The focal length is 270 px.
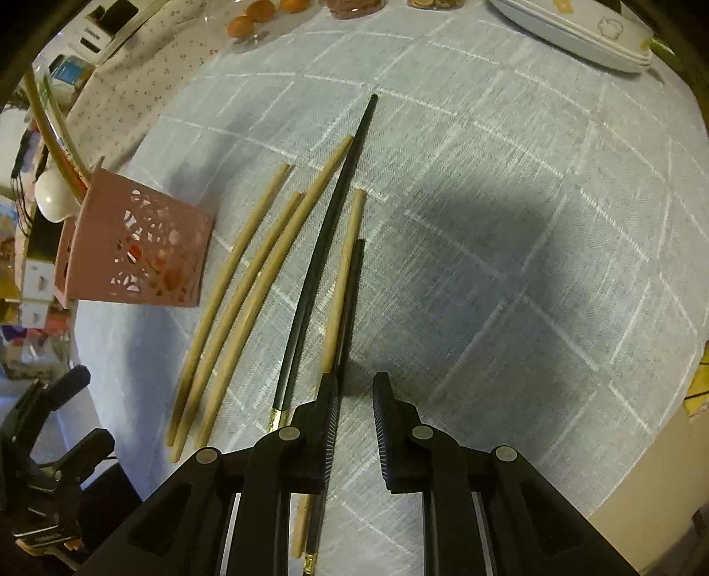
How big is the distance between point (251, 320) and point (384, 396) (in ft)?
0.298

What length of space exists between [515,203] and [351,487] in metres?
0.169

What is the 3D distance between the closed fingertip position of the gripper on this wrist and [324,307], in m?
0.043

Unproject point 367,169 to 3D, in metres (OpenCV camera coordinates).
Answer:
(0.006, -0.077, 0.134)

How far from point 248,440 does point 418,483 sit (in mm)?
125

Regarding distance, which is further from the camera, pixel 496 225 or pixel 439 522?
pixel 496 225

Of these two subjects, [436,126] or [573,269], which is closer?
[573,269]

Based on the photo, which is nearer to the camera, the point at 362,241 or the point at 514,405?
the point at 514,405

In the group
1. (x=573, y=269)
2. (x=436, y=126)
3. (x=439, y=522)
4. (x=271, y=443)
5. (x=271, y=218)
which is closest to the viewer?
(x=439, y=522)

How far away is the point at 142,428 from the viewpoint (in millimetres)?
195

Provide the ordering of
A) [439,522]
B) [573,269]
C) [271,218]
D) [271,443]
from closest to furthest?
[439,522], [271,443], [573,269], [271,218]

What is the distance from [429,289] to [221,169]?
0.176 m

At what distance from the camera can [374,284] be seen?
0.130 metres

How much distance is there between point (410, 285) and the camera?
124mm

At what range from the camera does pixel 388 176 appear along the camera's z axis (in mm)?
130

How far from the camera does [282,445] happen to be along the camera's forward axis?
0.072m

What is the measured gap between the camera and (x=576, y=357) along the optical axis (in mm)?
97

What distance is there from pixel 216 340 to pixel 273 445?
0.110 metres

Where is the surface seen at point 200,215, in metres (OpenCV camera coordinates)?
(-0.105, -0.065, 0.155)

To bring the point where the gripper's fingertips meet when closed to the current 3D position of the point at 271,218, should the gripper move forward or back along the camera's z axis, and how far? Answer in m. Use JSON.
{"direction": "forward", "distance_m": 0.022}

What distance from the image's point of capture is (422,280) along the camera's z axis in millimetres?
123

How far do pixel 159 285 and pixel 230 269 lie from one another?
4.8cm

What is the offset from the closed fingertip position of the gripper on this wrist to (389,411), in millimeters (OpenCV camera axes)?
(11, -1, -38)

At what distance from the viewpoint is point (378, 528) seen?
120mm

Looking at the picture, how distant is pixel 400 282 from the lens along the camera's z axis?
0.126 m

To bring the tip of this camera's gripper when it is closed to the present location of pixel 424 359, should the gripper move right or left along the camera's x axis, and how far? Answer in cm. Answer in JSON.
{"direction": "right", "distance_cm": 3.0}

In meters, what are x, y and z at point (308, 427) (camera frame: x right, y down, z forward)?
(-0.016, 0.039, 0.085)
